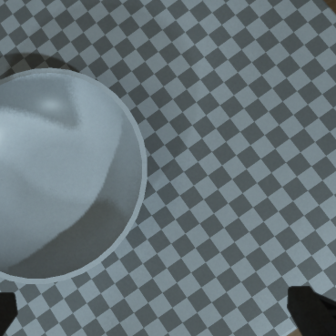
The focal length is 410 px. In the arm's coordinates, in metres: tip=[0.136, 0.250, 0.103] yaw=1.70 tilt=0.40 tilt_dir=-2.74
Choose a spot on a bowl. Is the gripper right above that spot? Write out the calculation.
Bowl: pixel (42, 176)
Spot straight below the gripper: (188, 276)
Offset right in the picture ≈ -0.091 m
Offset up in the picture ≈ 0.065 m
Picture right, in the arm's axes = (cos(yaw), sin(yaw)) = (cos(1.70), sin(1.70)) = (-0.129, 0.992)
Picture up, in the arm's axes = (-sin(yaw), cos(yaw)) = (-0.992, -0.129)
Move = offset right × picture right + offset up × picture up = -0.091 × (-0.129, 0.992) + 0.065 × (-0.992, -0.129) = (-0.053, -0.099) m
Goal = tip + move = (0.136, 0.250) + (-0.053, -0.099) = (0.083, 0.151) m
Distance to move = √((-0.053)² + (-0.099)²) = 0.112 m
Lined up (within 0.02 m)? 0.112 ≥ 0.02, so no
